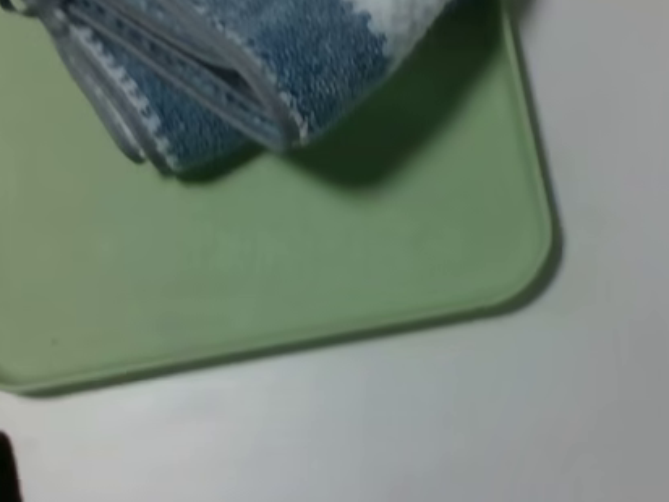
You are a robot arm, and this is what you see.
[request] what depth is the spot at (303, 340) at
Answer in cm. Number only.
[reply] 40.0
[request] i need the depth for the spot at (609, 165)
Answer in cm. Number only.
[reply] 40.0
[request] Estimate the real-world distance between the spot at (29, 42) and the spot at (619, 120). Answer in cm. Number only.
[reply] 25.9
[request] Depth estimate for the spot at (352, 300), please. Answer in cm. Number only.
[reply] 40.0
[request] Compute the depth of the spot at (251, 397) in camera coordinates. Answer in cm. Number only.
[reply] 39.9
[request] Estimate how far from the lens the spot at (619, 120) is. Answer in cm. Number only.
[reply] 40.3
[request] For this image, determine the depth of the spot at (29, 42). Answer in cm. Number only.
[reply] 44.5
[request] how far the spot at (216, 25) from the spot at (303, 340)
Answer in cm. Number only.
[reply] 12.9
